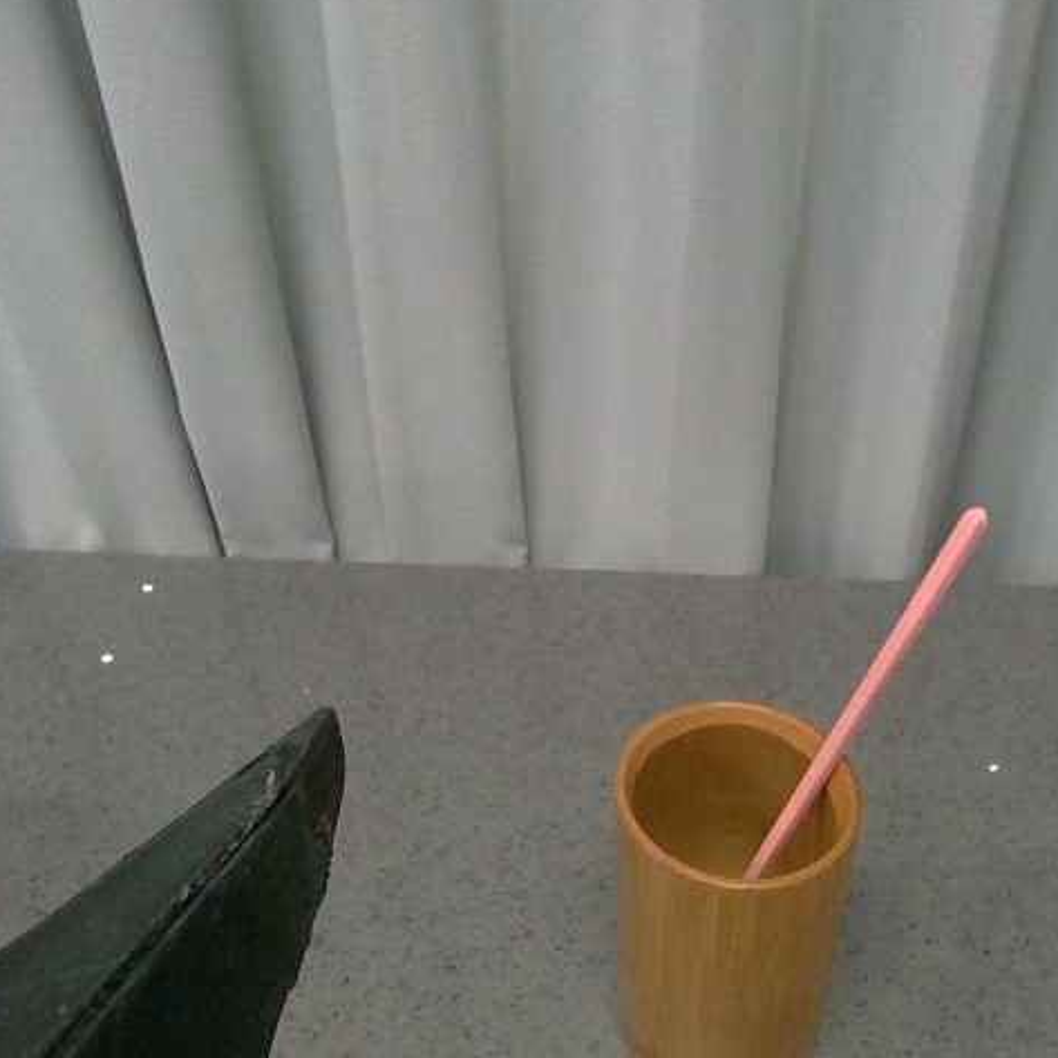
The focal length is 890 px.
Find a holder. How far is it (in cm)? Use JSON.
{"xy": [734, 909], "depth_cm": 27.1}
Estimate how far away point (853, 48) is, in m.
0.494
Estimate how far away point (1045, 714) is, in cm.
50.9
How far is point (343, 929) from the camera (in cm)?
39.1
